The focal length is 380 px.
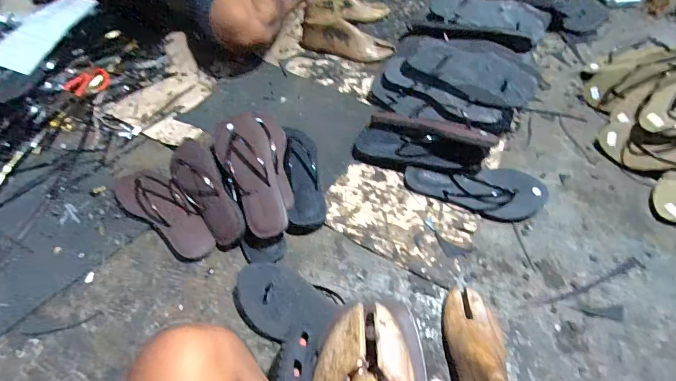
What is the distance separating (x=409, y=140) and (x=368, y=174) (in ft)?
0.333

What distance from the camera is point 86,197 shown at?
0.745 metres

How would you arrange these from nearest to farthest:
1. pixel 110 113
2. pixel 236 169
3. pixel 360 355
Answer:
pixel 360 355
pixel 236 169
pixel 110 113

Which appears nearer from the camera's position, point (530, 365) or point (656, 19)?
point (530, 365)

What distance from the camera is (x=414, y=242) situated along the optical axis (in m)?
0.671

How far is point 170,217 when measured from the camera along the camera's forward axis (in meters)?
0.698

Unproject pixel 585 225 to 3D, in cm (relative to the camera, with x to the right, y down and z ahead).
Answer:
(45.7, 6.5, 70.9)

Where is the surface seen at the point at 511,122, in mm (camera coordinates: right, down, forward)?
(369, -145, 820)

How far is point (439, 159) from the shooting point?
0.728 metres

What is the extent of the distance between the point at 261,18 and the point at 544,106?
698 millimetres

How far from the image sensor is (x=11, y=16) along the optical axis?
100.9cm

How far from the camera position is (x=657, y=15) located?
1068mm

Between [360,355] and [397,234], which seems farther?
[397,234]

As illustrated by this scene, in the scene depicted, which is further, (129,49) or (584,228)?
(129,49)

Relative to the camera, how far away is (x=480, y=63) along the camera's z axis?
2.461 feet

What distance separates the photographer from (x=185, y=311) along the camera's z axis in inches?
24.45

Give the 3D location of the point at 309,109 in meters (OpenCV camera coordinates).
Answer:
(-0.064, -0.184, 0.880)

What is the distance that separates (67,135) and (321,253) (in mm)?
661

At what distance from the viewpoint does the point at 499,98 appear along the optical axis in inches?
29.85

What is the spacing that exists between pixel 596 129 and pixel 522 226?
1.012 ft

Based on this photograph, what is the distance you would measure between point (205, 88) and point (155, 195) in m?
0.338

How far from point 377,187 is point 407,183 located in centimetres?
5.9

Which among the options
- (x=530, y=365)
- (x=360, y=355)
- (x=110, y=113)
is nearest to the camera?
(x=360, y=355)
